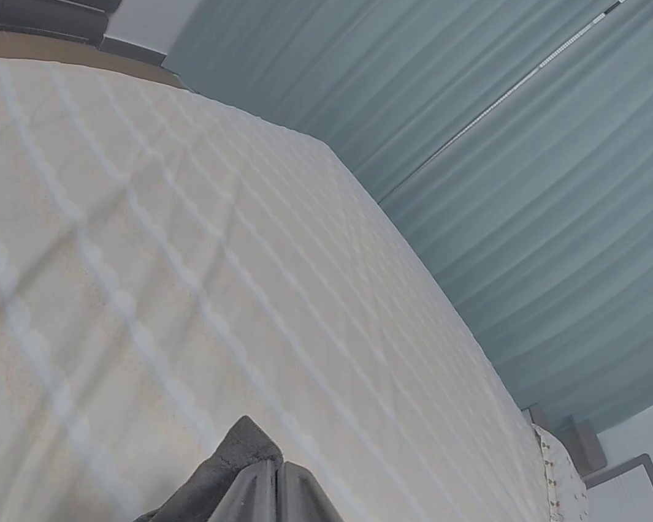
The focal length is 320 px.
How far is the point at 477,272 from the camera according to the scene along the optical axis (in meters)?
1.46

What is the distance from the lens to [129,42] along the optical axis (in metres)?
1.79

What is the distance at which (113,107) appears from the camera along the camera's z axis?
1.210 ft

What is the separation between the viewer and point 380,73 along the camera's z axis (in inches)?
57.56

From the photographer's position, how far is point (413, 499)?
0.33m

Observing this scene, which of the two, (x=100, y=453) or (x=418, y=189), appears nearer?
(x=100, y=453)

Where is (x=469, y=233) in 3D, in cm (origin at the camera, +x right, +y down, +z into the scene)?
(66.3, -13.8, 145.0)

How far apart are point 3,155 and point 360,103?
1549mm

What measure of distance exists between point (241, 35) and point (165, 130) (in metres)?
1.71

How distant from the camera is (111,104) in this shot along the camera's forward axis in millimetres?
371

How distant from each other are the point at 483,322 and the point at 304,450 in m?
1.47

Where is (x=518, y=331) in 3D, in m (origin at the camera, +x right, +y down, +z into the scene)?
(0.955, 0.319, 1.447)

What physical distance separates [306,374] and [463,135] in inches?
56.26

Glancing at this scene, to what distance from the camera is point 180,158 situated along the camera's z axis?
413 millimetres

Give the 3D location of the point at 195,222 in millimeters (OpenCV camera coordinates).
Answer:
(-149, -47, 349)

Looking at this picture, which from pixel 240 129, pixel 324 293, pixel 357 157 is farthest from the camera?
pixel 357 157

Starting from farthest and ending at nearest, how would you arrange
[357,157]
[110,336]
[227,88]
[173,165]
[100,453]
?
[227,88]
[357,157]
[173,165]
[110,336]
[100,453]

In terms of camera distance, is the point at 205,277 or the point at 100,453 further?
the point at 205,277

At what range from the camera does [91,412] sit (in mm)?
149

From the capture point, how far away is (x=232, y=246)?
374 millimetres

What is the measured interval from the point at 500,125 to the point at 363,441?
1.50 meters

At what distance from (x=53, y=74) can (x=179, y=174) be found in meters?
0.24

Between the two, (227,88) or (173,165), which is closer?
(173,165)
